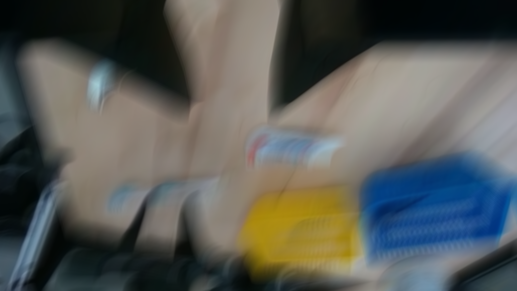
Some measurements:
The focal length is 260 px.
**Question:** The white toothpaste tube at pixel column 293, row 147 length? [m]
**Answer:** 0.100

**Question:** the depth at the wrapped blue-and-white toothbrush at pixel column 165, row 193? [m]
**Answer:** 0.385

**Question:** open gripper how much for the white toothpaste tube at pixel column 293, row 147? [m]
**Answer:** 0.025

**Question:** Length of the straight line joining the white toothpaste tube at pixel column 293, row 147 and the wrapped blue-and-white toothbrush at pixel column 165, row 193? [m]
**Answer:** 0.206

